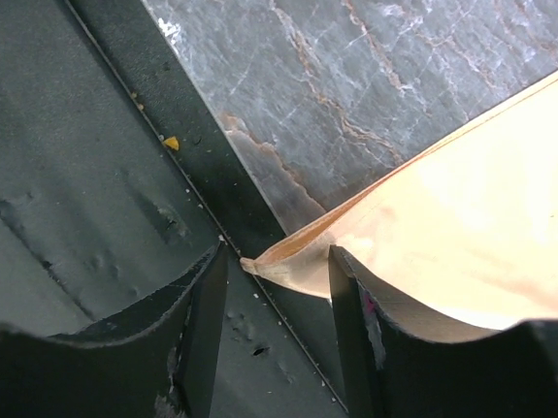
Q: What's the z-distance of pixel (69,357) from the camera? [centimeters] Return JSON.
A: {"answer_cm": 4.4}
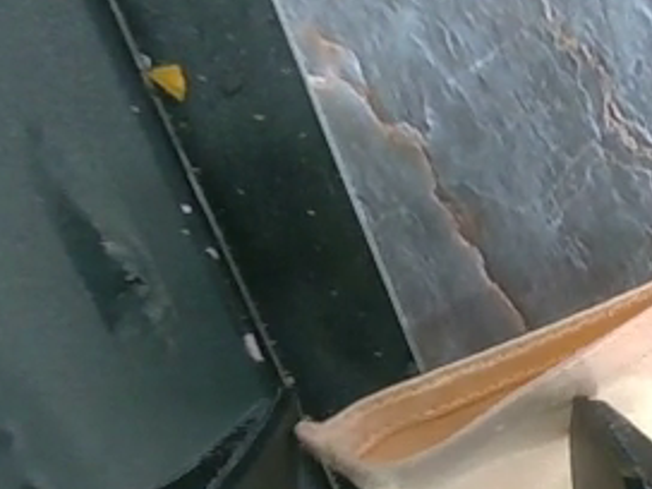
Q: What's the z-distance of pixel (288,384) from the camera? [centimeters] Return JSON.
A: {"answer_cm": 16.1}
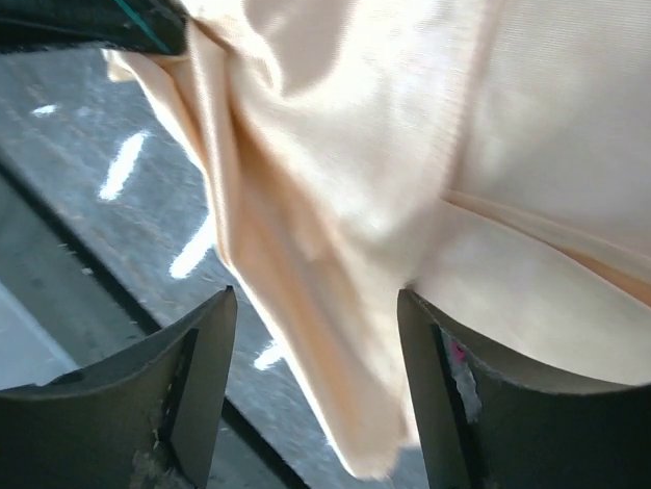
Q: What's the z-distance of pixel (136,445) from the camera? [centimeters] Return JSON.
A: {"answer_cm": 6.9}
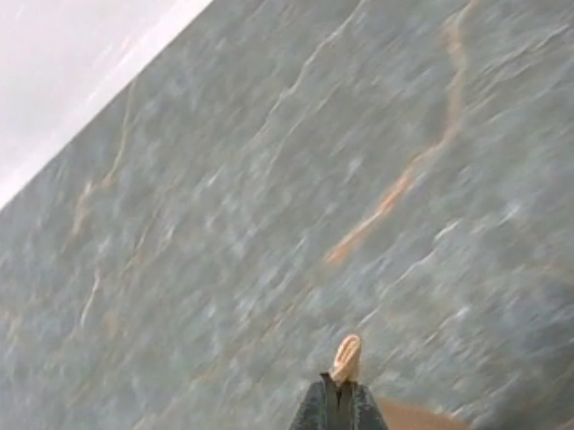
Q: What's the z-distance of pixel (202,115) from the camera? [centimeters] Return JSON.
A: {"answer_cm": 38.9}
